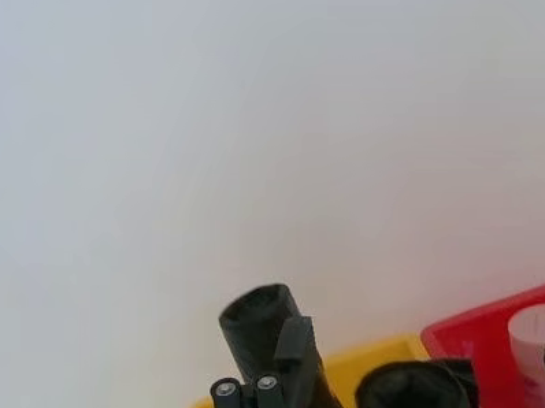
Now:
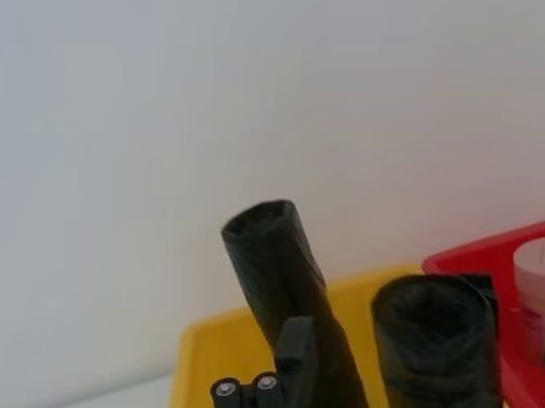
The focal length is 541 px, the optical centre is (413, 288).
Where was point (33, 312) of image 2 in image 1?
[41, 394]
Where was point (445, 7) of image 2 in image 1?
[433, 92]
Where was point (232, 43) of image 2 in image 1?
[232, 135]
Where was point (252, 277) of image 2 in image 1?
[249, 361]
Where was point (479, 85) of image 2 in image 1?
[469, 161]
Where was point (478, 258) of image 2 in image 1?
[475, 327]
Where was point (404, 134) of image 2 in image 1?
[398, 211]
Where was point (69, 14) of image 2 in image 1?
[82, 118]
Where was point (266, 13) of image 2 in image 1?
[264, 107]
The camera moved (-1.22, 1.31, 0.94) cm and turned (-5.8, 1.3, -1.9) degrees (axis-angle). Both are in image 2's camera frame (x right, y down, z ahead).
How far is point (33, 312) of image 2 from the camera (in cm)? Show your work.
In image 1: (41, 394)
Lens distortion: too large to triangulate
Depth by eye ≈ 42.9 cm
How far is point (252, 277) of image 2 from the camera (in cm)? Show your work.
In image 1: (249, 361)
Lens distortion: small
Corrected for the turn = (249, 361) rotated by (5.8, -1.3, 1.9) degrees = (235, 300)
Parallax in y = 300 - 277 = 23 px
Pixels from centre = 300 - 288 = 12 px
Depth = (focal length * move down - pixels from centre * move ahead) / parallax = (541 * 1.31 - 12 * 0.94) / 23 = (708.71 - 11.28) / 23 = 697.43 / 23 = 30.3 cm
